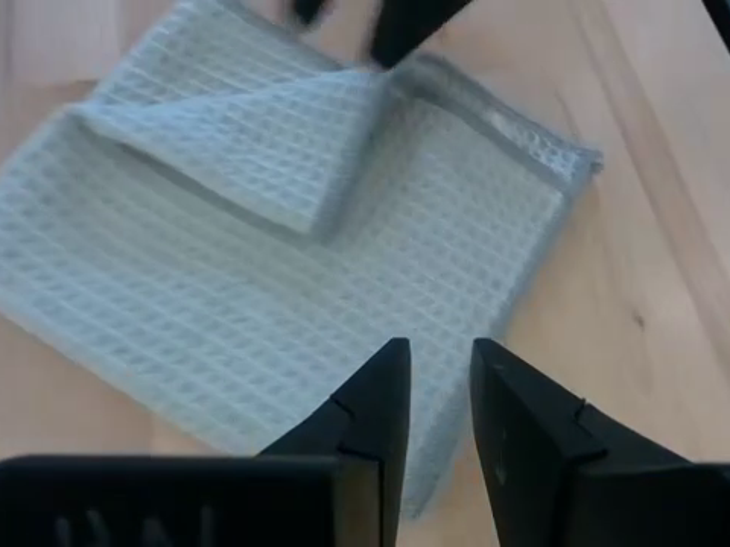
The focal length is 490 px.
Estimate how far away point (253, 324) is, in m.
0.196
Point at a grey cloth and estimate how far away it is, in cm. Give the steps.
Pixel: (277, 210)
Opposite edges: (157, 412), (363, 72)
Apparent span = √((363 - 157)² + (412 - 72)²) = 398 px
Real span ≈ 17.3 cm
Distance from the camera = focal length × real span / apparent span = 490 × 17.3 / 398 = 21.3 cm
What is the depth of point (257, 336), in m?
0.195
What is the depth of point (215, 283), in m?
0.199
